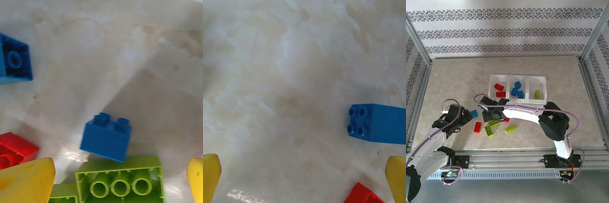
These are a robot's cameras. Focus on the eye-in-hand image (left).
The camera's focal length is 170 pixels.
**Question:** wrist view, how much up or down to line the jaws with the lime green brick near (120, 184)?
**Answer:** 4.2 cm down

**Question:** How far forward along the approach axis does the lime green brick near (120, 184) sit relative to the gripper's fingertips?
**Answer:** around 2.1 cm

